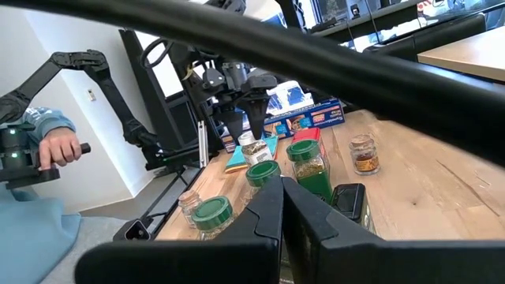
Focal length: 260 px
To place the green-lidded jar located at [304, 150] at the green lid located at [213, 213], the robot would have to move it horizontally to the left in the image.
Considering only the image's vertical axis, the way the green-lidded jar located at [304, 150] lies from the green lid located at [213, 213] is up.
